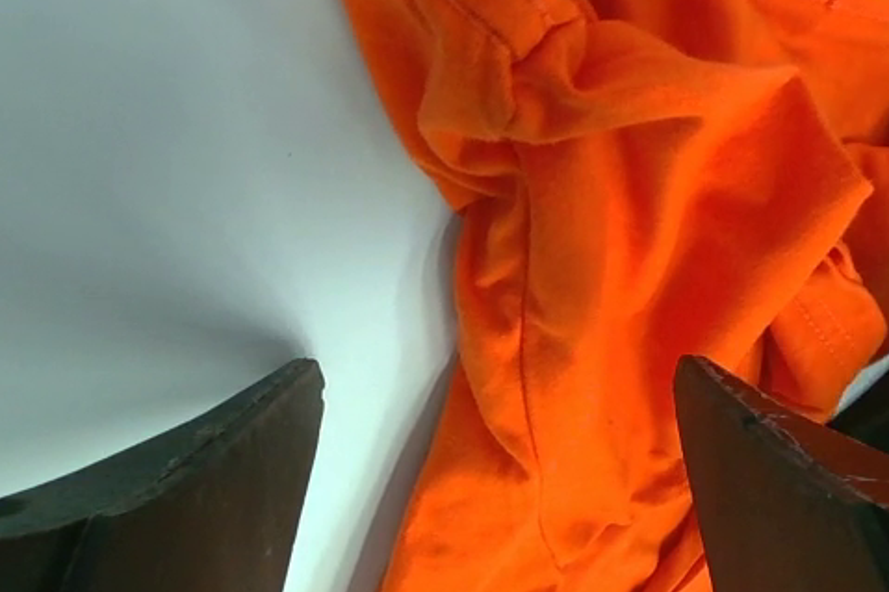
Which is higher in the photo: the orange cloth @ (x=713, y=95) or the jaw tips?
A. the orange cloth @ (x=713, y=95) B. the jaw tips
A. the orange cloth @ (x=713, y=95)
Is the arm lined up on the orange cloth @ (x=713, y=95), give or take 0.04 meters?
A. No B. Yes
A. No
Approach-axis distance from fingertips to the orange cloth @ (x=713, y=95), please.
0.015 meters.
